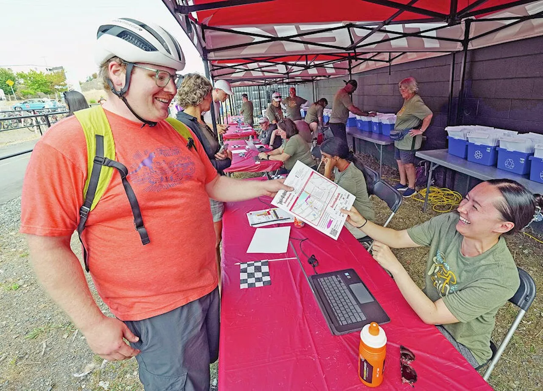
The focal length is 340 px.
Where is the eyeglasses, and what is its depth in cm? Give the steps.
Location: (163, 77)
Opposite edges: (126, 63), (180, 83)
Span in the image = √((180 - 126)² + (83 - 63)²) = 58 px
Actual span ≈ 17.2 cm
Depth = focal length × actual span / span in the image = 340 × 17.2 / 58 = 100.8 cm
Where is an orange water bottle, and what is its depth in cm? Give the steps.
Location: (372, 354)
Opposite edges: (370, 386), (373, 322)
Span in the image = √((373 - 370)² + (386 - 322)²) = 64 px
Actual span ≈ 16.9 cm
Depth = focal length × actual span / span in the image = 340 × 16.9 / 64 = 89.8 cm
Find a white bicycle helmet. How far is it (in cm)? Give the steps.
Location: (138, 43)
Opposite edges: (96, 36), (182, 52)
Span in the image = √((182 - 96)² + (52 - 36)²) = 87 px
Actual span ≈ 24.4 cm
Depth = focal length × actual span / span in the image = 340 × 24.4 / 87 = 95.4 cm
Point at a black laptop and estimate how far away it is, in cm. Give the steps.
Location: (346, 301)
Opposite edges: (312, 275), (380, 324)
Span in the image = √((380 - 312)² + (324 - 275)²) = 84 px
Actual span ≈ 30.1 cm
Depth = focal length × actual span / span in the image = 340 × 30.1 / 84 = 121.8 cm
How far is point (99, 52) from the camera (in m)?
0.956
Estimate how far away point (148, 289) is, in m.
1.042
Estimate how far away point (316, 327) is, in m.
1.135
